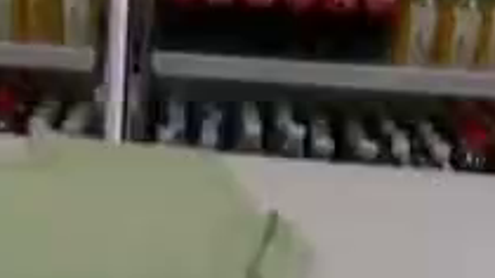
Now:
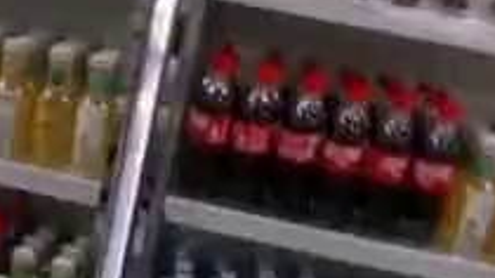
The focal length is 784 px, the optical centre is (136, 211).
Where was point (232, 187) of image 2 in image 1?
[208, 35]
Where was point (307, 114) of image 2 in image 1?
out of view
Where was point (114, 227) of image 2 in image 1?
[111, 86]
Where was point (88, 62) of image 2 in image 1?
out of view
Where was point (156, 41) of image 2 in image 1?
out of view
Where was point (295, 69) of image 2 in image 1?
out of view
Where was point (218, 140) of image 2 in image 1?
out of view
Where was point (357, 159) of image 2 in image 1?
out of view
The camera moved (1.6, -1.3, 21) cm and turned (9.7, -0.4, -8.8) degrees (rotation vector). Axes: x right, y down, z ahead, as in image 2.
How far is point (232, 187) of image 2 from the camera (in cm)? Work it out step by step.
Match in image 1: (208, 35)
Lens distortion: small
Corrected for the turn = (208, 35) rotated by (-9.7, 0.4, 8.8) degrees = (227, 183)
Parallax in x = 227 − 232 = -5 px, too small to triangulate
Depth ≈ 128.0 cm
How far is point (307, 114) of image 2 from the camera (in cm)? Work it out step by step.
Match in image 1: out of view, so can't triangulate
Depth ≈ 123.8 cm
